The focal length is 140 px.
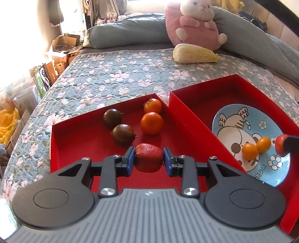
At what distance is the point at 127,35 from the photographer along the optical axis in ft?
2.124

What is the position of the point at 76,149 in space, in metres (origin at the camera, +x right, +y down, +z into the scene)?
(-0.137, 0.060, 0.232)

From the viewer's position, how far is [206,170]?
93mm

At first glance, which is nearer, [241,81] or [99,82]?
[241,81]

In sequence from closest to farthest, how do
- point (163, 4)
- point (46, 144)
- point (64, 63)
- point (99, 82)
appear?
1. point (46, 144)
2. point (99, 82)
3. point (64, 63)
4. point (163, 4)

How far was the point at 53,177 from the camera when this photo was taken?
0.062 meters

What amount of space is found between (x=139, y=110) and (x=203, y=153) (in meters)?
0.164

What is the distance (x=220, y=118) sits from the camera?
0.259 metres

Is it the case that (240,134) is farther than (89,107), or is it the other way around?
(89,107)

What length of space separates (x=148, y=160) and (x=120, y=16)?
2.260 metres

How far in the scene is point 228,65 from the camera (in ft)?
1.719

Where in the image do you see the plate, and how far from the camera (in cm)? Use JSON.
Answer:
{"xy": [233, 119], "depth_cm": 27.4}

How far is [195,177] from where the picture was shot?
0.241 feet

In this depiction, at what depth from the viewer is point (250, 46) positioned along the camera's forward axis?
577mm

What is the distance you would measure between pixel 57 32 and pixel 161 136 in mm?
2348

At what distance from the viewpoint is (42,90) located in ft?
3.619

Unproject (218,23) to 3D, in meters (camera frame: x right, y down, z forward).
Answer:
(0.424, -0.577, 0.638)

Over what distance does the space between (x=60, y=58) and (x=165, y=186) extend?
6.238 ft
